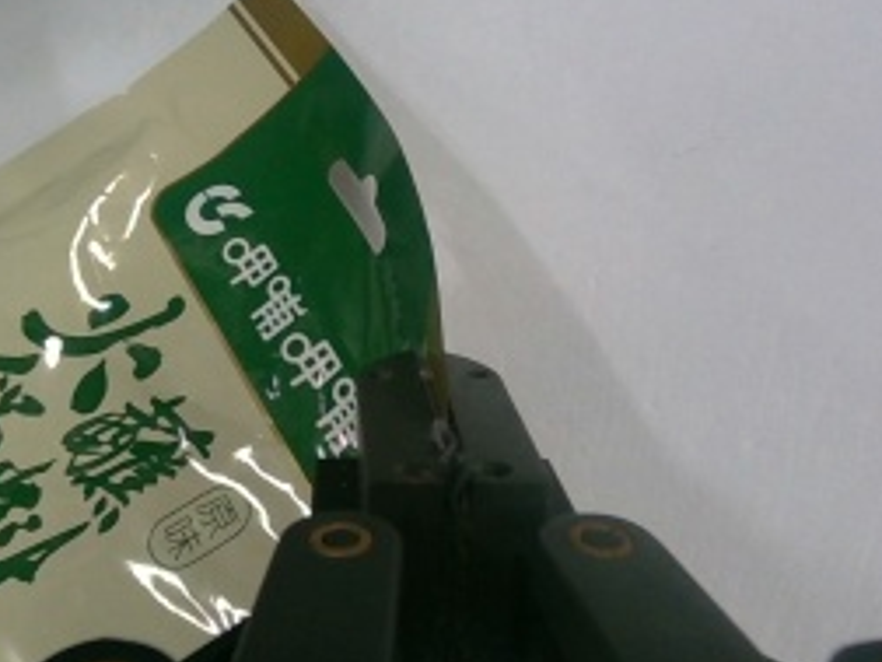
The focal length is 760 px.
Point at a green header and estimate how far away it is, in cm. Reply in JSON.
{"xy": [320, 285], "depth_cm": 13.0}
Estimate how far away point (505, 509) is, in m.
0.078
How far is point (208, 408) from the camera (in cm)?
12.7
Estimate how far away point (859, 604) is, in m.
0.105
